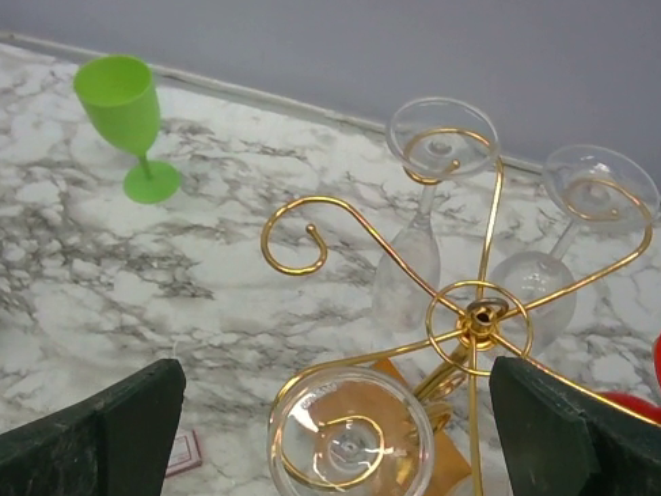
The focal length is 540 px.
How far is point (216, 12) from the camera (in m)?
0.73
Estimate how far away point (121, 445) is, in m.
0.11
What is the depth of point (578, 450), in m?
0.09
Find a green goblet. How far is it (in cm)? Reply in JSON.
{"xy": [116, 89], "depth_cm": 60.4}
